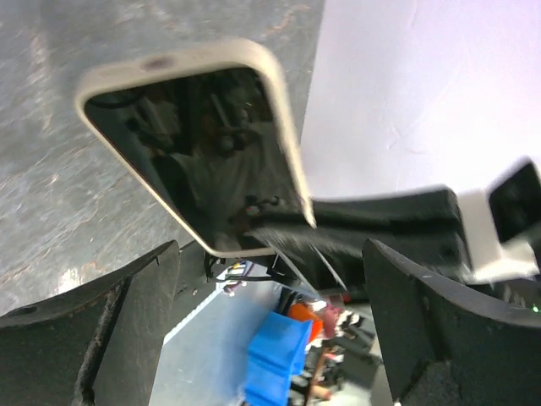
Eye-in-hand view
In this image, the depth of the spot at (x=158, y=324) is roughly 11.9 cm.
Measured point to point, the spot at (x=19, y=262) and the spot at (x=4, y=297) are 2.5 cm apart.
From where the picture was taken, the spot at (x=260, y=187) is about 16.4 cm away.
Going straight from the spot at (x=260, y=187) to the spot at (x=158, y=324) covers 7.7 cm.
